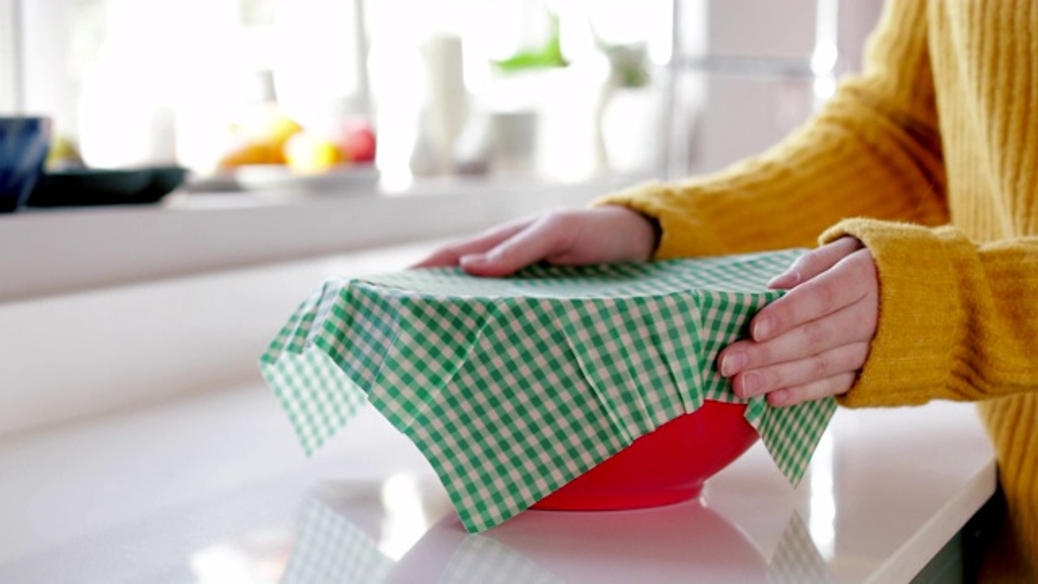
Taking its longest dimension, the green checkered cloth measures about 32.7 cm.
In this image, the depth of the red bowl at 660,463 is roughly 123.1 cm.
